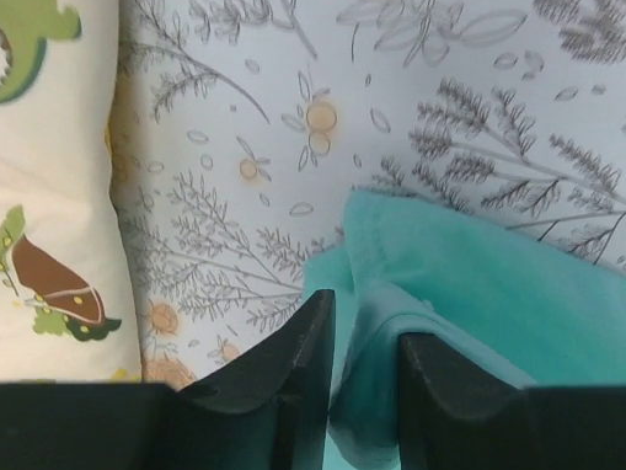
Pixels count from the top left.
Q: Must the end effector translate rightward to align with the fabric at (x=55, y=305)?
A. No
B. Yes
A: A
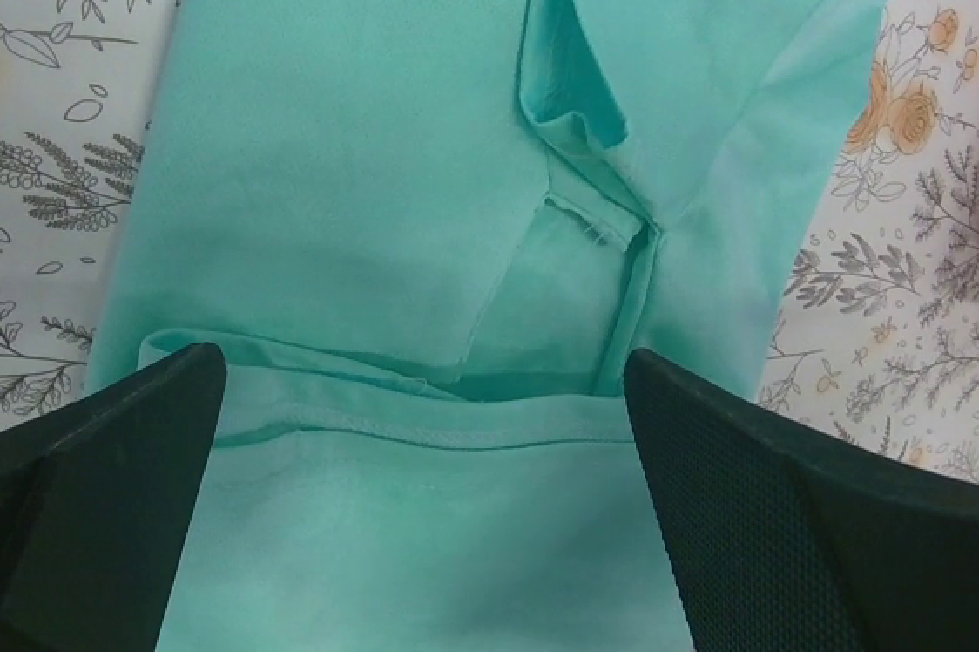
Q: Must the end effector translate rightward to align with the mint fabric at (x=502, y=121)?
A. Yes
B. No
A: A
